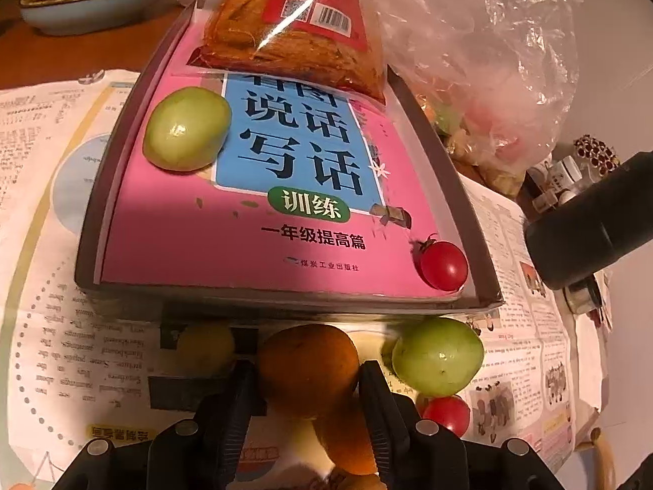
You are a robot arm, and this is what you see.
<question>Would a finger opening of 21 mm be too small for the brown-orange fruit @ (306,364)?
a. Yes
b. No</question>
<answer>a</answer>
<question>Pretend the robot grabs the green fruit @ (437,357) and brings it to the brown-orange fruit @ (306,364). Does the gripper carry it left or right in the frame?
a. left
b. right</question>
<answer>a</answer>
